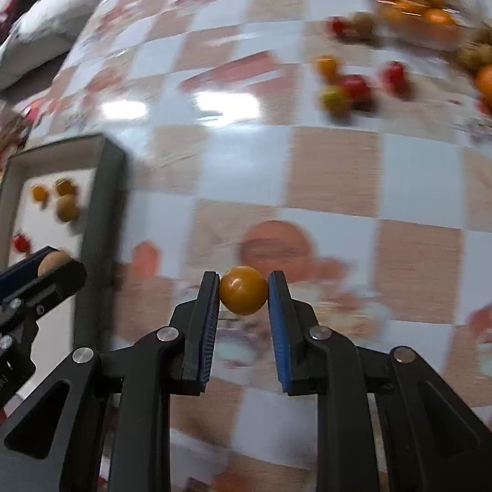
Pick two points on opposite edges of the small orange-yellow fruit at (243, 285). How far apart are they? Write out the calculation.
Real size ~ 2.2 cm
Edges: (243, 265), (243, 315)
Size in pixels = 315 - 265 = 50 px
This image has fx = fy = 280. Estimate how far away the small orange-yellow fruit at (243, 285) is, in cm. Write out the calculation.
Distance from the camera = focal length * real size / size in pixels = 280 * 2.2 / 50 = 12.3 cm
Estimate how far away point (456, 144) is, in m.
0.159
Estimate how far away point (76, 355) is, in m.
0.061
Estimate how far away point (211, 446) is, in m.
0.157
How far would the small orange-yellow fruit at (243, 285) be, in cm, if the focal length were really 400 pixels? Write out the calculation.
Distance from the camera = focal length * real size / size in pixels = 400 * 2.2 / 50 = 17.6 cm
